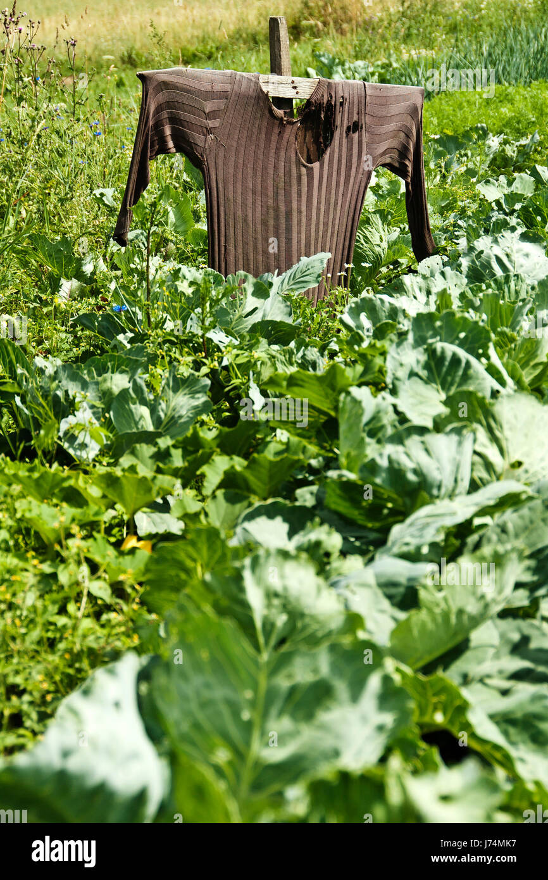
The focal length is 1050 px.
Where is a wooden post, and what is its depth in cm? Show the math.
Position in the image: (280, 57)
Edges: (276, 15), (286, 115)
Apparent size = √((286 − 276)² + (115 − 15)²) = 100 px
Actual size ≈ 30.6 cm
Distance = focal length × actual size / apparent size = 1050 × 30.6 / 100 = 321.3 cm
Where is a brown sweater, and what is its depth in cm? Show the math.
Position in the image: (280, 166)
Edges: (135, 144), (422, 184)
Apparent size = √((422 − 135)² + (184 − 144)²) = 290 px
Actual size ≈ 83.9 cm
Distance = focal length × actual size / apparent size = 1050 × 83.9 / 290 = 303.8 cm
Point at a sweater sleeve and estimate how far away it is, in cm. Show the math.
Position in the image: (173, 126)
Edges: (112, 237), (204, 71)
Apparent size = √((204 − 112)² + (237 − 71)²) = 190 px
Actual size ≈ 51.4 cm
Distance = focal length × actual size / apparent size = 1050 × 51.4 / 190 = 284.1 cm
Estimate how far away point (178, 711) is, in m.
1.601
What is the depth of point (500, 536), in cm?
187.0
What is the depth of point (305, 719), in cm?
161.5
